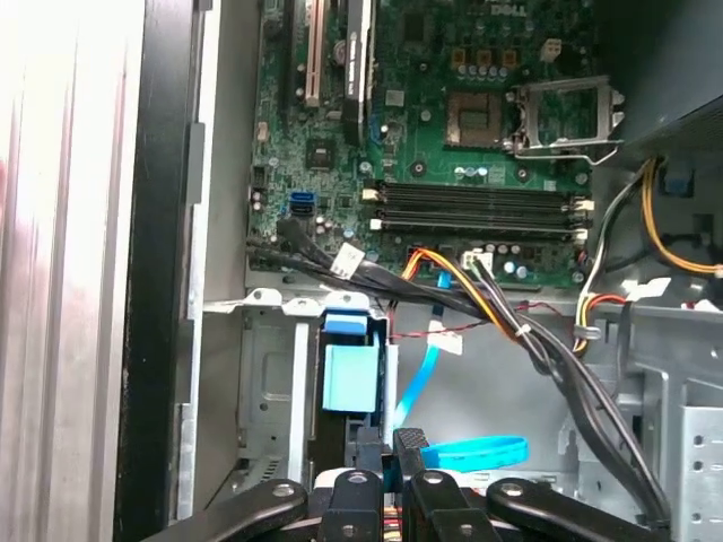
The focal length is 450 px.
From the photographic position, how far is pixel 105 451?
1.104 ft

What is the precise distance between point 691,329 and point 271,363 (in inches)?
10.23

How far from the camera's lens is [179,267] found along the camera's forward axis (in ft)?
0.548

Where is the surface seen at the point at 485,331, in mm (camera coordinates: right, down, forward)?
(96, 42, 339)

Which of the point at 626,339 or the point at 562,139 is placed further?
the point at 562,139

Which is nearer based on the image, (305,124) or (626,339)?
(626,339)

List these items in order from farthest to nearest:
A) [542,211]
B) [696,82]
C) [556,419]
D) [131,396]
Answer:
[556,419], [542,211], [696,82], [131,396]

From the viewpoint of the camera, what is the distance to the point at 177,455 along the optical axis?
0.170 metres

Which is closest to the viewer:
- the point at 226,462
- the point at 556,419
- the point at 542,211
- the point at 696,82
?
the point at 696,82

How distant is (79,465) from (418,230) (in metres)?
0.309

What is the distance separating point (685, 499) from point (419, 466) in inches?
4.88

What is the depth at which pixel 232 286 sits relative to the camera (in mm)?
292

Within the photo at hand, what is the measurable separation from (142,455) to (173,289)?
0.204 feet

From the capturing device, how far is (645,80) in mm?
275

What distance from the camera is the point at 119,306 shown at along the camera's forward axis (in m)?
0.341

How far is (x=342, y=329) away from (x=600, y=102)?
0.829 feet

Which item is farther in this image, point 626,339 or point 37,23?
point 37,23

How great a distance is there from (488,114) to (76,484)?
413mm

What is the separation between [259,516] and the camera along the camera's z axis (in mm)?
96

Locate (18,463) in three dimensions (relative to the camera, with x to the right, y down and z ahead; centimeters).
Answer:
(-25.8, 14.2, 33.6)

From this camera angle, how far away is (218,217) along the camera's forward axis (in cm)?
26.0

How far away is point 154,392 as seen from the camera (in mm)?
164

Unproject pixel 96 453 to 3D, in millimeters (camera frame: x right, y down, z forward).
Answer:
(-199, 135, 336)
